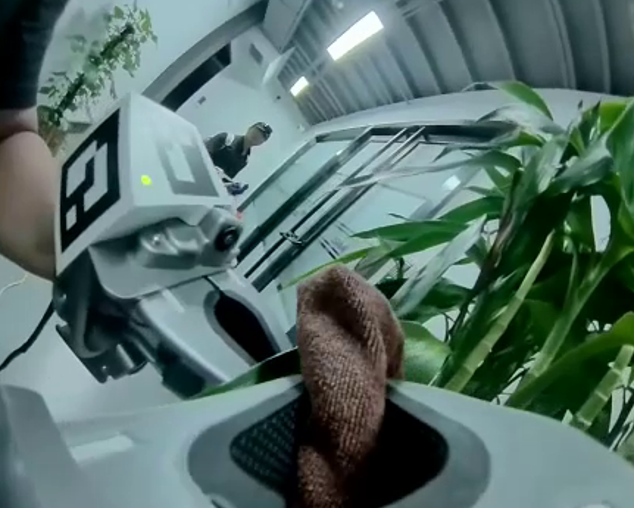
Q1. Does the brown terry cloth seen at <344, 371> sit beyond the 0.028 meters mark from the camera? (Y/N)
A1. Y

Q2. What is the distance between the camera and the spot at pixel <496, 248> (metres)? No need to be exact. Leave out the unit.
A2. 0.15

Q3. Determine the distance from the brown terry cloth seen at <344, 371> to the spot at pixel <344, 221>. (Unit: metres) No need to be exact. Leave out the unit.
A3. 1.54

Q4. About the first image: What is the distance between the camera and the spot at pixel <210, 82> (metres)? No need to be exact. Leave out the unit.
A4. 3.45

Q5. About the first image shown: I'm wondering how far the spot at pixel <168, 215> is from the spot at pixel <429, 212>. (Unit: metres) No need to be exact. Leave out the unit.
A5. 1.11

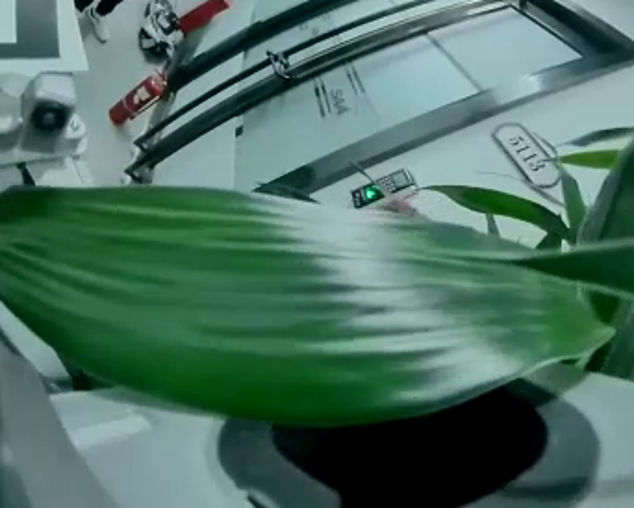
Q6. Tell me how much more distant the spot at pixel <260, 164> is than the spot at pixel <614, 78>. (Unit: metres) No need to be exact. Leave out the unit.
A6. 0.70

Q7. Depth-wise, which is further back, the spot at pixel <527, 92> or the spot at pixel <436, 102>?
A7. spot at pixel <436, 102>

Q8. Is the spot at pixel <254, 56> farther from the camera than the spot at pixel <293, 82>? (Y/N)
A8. Y

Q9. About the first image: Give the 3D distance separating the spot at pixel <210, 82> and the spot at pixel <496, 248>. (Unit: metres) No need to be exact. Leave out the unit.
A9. 5.03

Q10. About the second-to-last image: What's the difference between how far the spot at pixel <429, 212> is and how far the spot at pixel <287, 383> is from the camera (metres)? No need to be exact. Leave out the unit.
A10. 0.93

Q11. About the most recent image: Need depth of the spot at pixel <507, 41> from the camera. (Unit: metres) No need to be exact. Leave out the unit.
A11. 0.81

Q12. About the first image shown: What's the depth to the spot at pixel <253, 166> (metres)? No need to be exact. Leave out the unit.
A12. 4.02

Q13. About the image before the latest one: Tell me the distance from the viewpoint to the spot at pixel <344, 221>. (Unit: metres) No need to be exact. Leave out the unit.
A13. 1.57

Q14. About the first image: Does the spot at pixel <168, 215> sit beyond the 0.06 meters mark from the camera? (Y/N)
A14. Y

